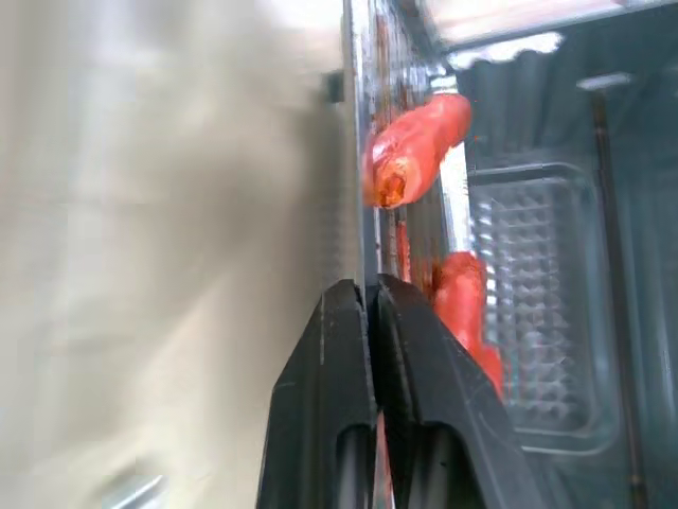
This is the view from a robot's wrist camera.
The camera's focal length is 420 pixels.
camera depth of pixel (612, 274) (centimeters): 25
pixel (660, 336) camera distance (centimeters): 22
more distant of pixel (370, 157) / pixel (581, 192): pixel (581, 192)
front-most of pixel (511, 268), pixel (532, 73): pixel (532, 73)
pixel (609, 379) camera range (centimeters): 24
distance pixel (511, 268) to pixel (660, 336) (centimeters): 8
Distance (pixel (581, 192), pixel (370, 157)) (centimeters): 22
